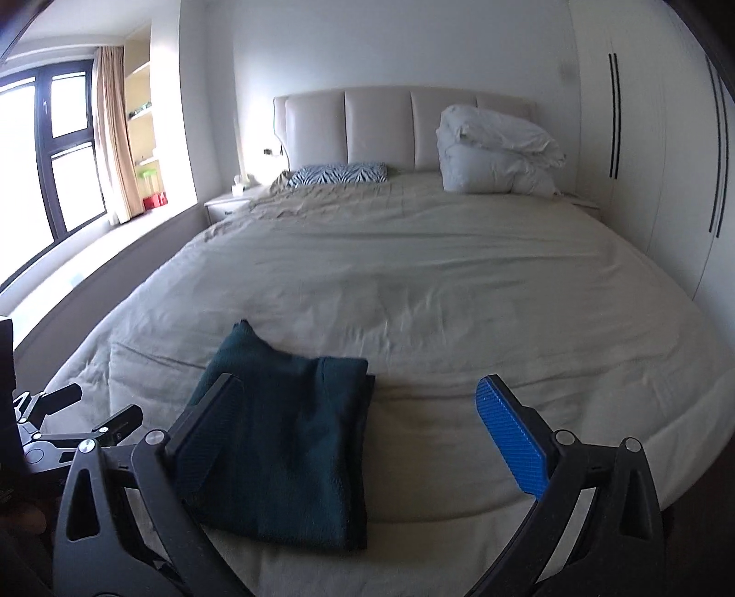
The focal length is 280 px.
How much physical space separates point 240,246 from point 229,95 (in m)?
1.859

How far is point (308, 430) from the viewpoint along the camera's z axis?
0.280m

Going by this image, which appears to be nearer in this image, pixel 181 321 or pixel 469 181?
pixel 181 321

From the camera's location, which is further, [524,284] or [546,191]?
[546,191]

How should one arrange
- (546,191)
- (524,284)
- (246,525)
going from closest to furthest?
(246,525) < (524,284) < (546,191)

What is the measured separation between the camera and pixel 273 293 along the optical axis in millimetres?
585

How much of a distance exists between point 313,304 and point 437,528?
0.439 metres

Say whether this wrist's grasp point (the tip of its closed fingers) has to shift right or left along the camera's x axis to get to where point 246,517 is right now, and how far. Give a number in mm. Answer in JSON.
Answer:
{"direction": "left", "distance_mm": 112}

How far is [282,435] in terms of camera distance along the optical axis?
0.276 metres

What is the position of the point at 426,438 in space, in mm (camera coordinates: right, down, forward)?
(77, 167, 298)

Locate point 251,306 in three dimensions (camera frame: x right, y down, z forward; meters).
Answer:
(-0.221, 0.020, 0.548)

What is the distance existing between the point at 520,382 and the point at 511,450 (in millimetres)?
334

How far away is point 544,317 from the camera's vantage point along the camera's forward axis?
0.460m

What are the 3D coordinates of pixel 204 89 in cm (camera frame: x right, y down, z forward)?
(-128.1, -168.6, 159.8)

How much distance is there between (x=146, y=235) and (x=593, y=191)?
9.768 ft

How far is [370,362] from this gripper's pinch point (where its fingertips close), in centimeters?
29.2

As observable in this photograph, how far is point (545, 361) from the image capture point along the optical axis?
1.215 feet

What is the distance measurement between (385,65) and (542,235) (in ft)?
5.278

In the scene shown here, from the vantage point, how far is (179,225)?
163.3 cm

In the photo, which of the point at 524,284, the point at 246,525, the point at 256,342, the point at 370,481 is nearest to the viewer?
the point at 246,525

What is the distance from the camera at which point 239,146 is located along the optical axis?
1959mm

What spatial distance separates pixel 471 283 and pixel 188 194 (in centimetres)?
218.7

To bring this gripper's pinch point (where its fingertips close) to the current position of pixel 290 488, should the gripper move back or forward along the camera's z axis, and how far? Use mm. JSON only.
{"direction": "forward", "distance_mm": 96}

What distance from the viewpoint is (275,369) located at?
0.350 m

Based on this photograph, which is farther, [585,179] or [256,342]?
[585,179]

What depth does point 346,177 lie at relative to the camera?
61.62 inches

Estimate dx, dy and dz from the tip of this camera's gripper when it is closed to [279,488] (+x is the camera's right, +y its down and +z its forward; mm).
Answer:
(-82, 153, 97)
